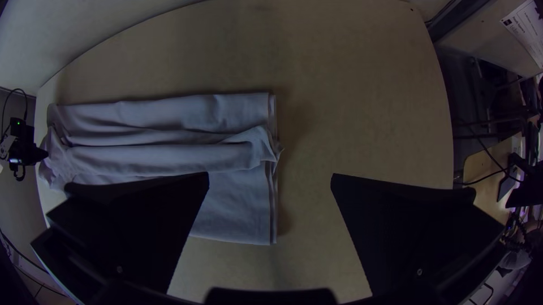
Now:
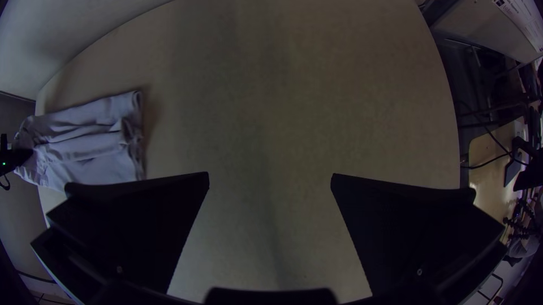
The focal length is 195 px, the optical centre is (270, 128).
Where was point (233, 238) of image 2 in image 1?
[234, 249]
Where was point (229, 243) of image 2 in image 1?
[230, 253]
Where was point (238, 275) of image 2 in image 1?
[237, 282]
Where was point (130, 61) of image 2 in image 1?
[134, 71]
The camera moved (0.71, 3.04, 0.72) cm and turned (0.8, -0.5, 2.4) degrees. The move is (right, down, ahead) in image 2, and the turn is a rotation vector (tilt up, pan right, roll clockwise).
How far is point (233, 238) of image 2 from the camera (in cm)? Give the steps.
Match in image 1: (234, 249)
Lens distortion: too large to triangulate
Depth ≈ 22.2 cm
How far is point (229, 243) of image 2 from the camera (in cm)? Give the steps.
Match in image 1: (230, 253)
Lens distortion: too large to triangulate
Depth ≈ 22.1 cm
